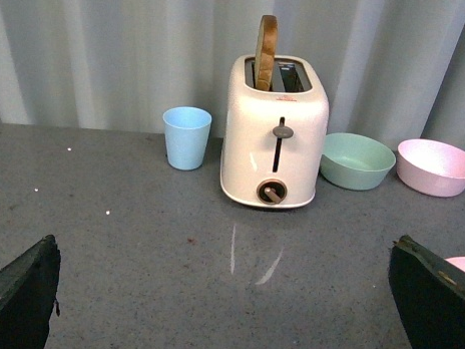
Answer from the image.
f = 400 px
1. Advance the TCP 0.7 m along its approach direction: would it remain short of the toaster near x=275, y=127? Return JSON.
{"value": false}
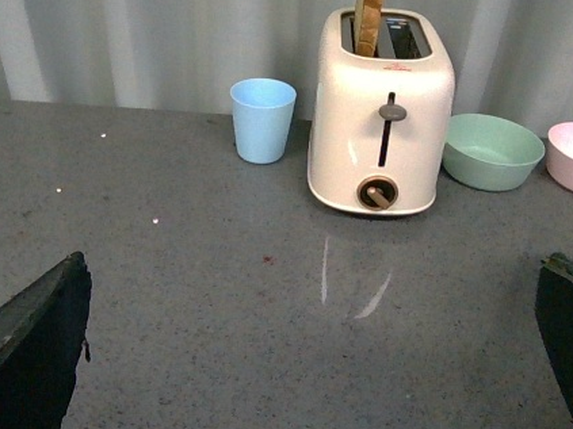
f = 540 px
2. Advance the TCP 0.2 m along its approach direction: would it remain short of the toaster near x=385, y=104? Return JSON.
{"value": true}
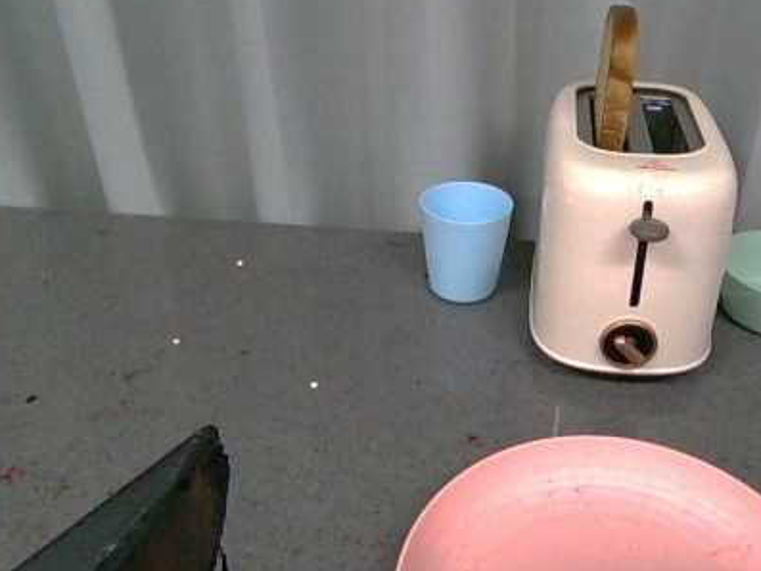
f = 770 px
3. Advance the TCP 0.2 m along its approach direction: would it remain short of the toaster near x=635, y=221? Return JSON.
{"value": true}
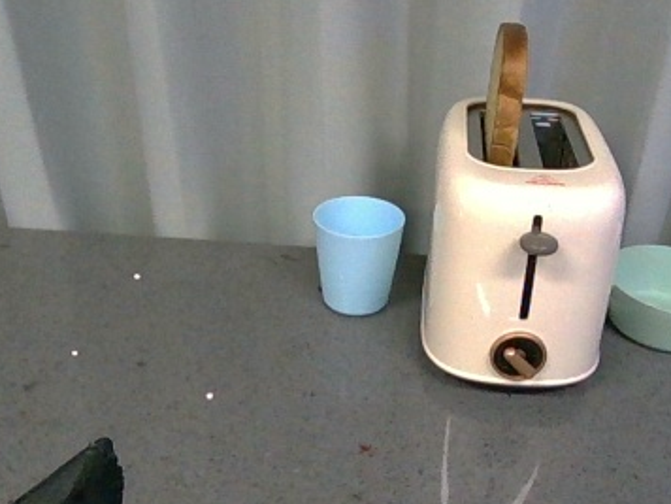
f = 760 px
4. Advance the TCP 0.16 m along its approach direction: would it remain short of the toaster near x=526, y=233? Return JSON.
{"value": true}
